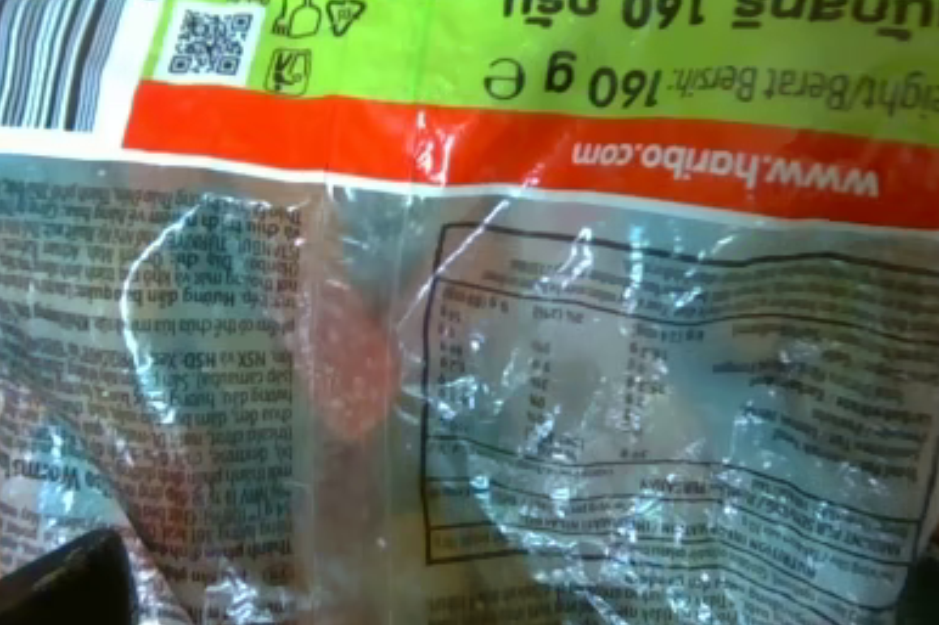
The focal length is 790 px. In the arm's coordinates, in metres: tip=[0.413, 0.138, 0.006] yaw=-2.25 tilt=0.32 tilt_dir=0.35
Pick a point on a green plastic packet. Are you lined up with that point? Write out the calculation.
Green plastic packet: at (478, 176)
Spot straight below the gripper: (509, 575)
Offset right in the picture ≈ -0.003 m
Offset up in the picture ≈ 0.048 m
Picture right, in the arm's axes = (cos(yaw), sin(yaw)) = (cos(-2.25), sin(-2.25)) = (-0.628, -0.778)
Picture up, in the arm's axes = (-sin(yaw), cos(yaw)) = (0.778, -0.628)
Move = offset right × picture right + offset up × picture up = -0.003 × (-0.628, -0.778) + 0.048 × (0.778, -0.628) = (0.039, -0.028) m
Goal = tip + move = (0.413, 0.138) + (0.039, -0.028) = (0.452, 0.110) m
Length of the move = √(0.039² + (-0.028)²) = 0.048 m
Lined up (within 0.02 m)? 0.048 ≥ 0.02, so no
